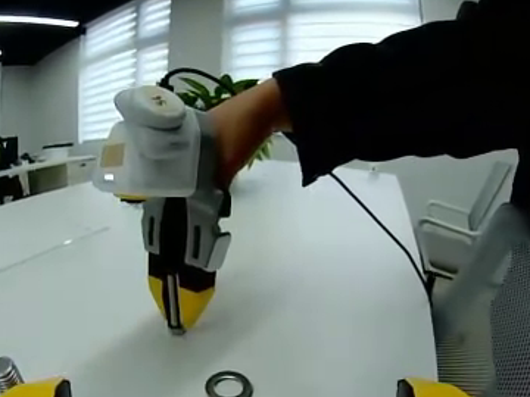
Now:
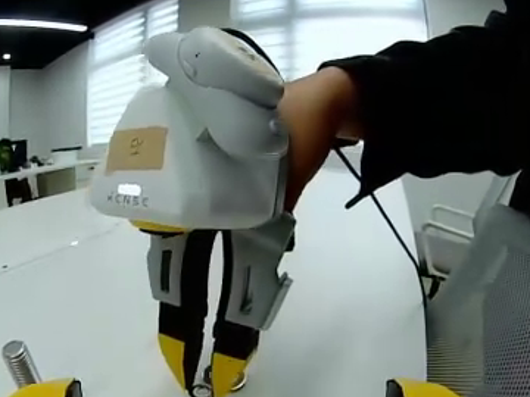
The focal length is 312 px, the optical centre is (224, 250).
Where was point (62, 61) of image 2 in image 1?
[54, 56]
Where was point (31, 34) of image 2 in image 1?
[23, 30]
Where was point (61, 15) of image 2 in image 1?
[52, 11]
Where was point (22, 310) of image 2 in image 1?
[12, 315]
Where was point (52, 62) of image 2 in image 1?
[43, 58]
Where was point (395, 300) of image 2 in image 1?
[398, 298]
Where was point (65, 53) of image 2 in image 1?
[57, 49]
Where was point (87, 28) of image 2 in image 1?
[79, 24]
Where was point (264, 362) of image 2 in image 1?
[268, 369]
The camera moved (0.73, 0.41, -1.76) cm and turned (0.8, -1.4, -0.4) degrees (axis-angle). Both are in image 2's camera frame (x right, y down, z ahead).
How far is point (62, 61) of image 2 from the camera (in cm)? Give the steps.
In image 1: (54, 56)
Lens distortion: too large to triangulate
Depth ≈ 392.4 cm
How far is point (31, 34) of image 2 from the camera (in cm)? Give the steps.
In image 1: (23, 30)
Lens distortion: too large to triangulate
Depth ≈ 328.9 cm
